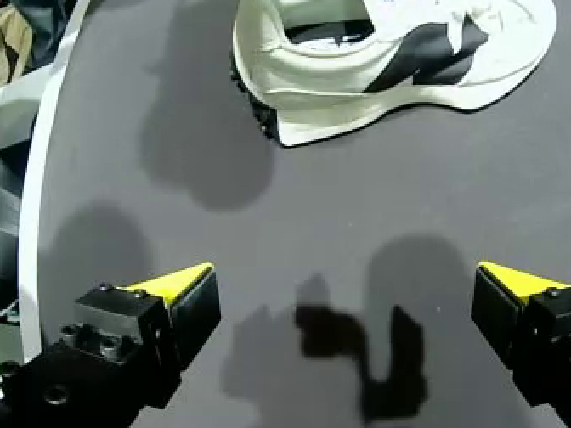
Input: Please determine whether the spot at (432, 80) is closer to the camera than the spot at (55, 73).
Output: Yes.
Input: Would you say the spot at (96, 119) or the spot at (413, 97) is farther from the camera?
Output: spot at (96, 119)
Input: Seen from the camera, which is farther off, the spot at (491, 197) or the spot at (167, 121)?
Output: spot at (167, 121)
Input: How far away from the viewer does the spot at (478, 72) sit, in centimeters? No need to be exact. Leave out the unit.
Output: 23
